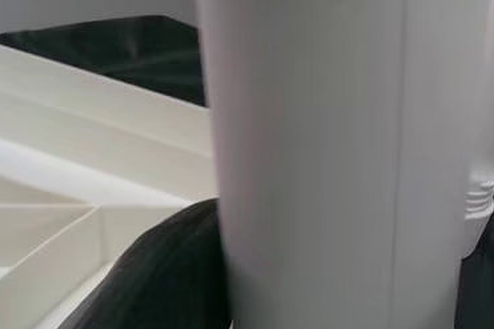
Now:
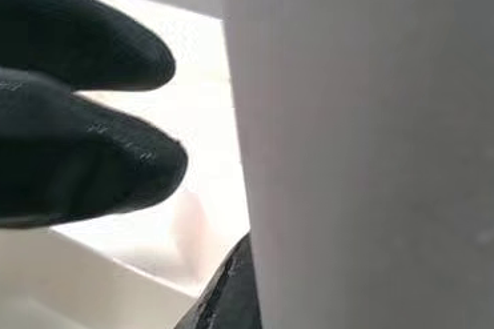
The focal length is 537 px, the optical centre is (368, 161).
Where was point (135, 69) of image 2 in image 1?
out of view
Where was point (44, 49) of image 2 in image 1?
out of view
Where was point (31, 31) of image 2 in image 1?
out of view
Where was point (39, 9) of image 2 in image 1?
out of view
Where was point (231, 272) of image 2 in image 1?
on the gripper
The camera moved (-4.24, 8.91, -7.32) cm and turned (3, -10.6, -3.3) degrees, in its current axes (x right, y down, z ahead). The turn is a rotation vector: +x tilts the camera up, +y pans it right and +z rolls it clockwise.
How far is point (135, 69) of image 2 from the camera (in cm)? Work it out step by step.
Same point in image 1: out of view, so can't triangulate
Depth by eye ≈ 16.1 cm
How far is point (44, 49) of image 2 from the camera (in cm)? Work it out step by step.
Same point in image 1: out of view, so can't triangulate
Depth by eye ≈ 14.2 cm
